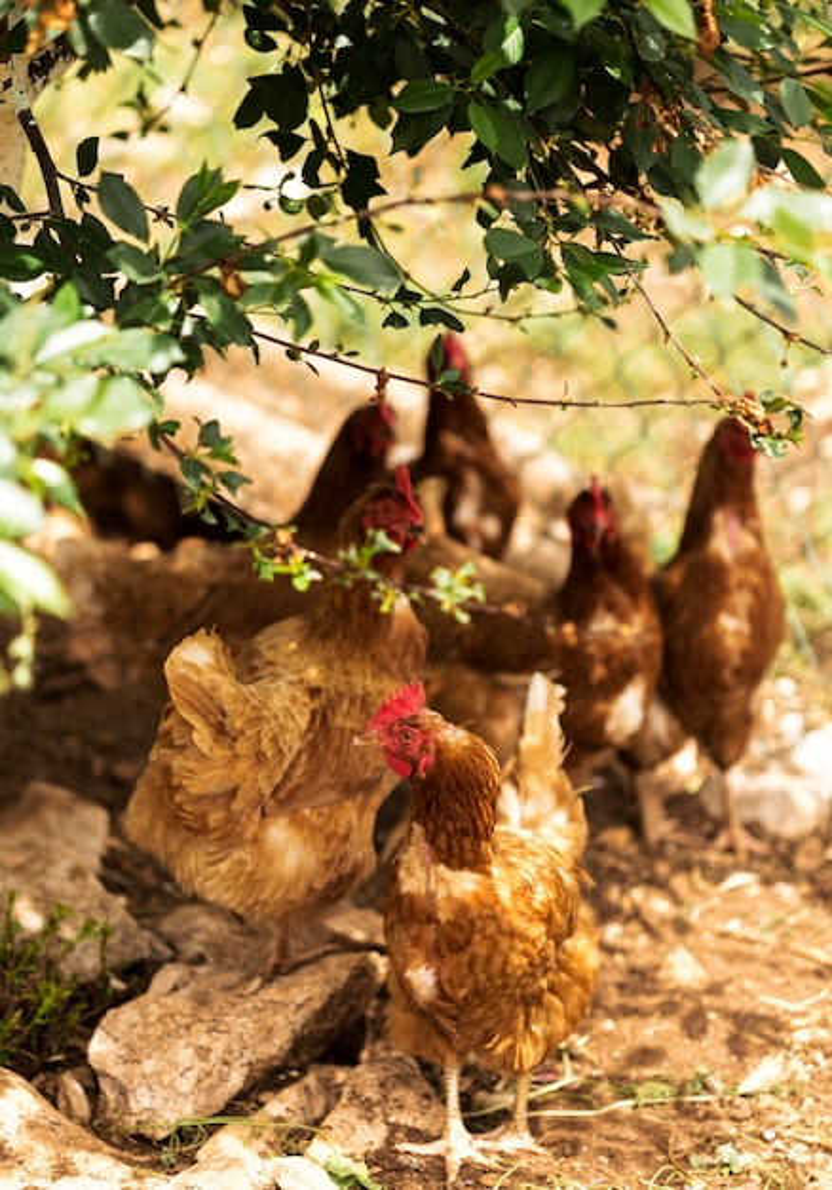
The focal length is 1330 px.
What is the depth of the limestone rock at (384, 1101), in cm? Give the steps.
Edge pixels: (319, 1126), (443, 1125)
Physical size ≈ 20.7 cm
Apparent size = √((443 − 319)² + (1126 − 1125)²) = 124 px
Depth = focal length × physical size / apparent size = 1330 × 20.7 / 124 = 222.0 cm
